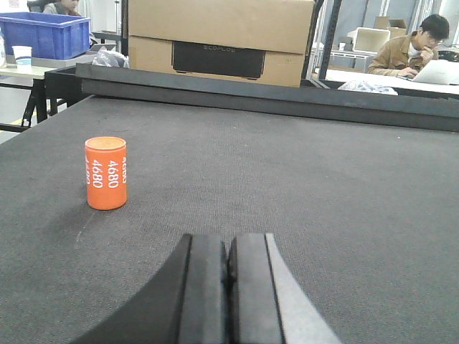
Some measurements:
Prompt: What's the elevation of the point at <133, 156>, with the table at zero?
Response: 0.000 metres.

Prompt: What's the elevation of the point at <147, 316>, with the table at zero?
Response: 0.166 metres.

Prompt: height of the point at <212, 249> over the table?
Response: 0.165 metres.

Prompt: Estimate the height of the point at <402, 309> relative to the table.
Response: 0.000 metres.

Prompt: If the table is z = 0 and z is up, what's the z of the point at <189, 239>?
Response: 0.164 metres.

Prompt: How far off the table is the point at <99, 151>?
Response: 0.076 metres.

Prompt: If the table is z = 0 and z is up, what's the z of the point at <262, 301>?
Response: 0.167 metres.

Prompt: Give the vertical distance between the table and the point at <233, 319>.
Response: 0.166 metres.

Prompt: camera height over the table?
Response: 0.225 metres.

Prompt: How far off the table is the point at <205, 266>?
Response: 0.166 metres.

